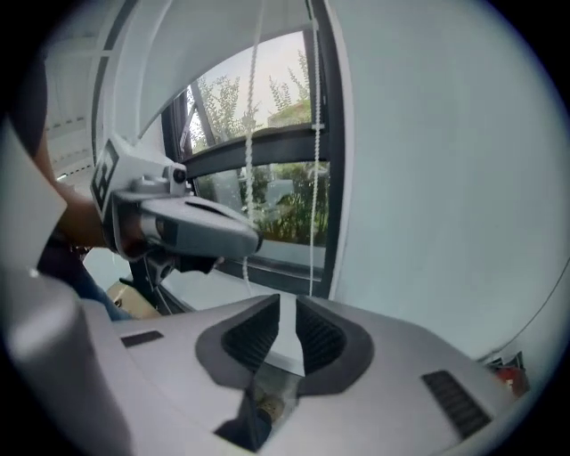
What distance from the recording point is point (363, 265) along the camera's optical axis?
124 mm

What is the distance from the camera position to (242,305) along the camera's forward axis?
3.09 inches

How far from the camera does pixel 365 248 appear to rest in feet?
0.381

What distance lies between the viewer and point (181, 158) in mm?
525

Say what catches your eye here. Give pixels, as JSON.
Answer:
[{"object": "chain strands", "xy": [313, 205]}]

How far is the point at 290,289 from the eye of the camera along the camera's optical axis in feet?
2.079

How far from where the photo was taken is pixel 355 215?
0.349 ft

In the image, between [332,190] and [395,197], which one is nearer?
[395,197]

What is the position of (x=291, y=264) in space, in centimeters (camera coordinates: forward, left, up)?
(77.9, -2.2, -21.5)

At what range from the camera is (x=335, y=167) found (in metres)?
0.292

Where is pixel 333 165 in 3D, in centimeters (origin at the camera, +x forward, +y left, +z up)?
(29.1, -10.8, 15.1)

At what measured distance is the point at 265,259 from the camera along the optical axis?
83.3 cm

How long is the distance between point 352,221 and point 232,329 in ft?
0.373

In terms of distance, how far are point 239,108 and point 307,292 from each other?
0.945 meters

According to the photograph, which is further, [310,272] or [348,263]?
[310,272]

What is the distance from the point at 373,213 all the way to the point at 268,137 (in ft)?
1.260

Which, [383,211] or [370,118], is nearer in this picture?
[370,118]

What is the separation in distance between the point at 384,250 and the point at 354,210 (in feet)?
0.167
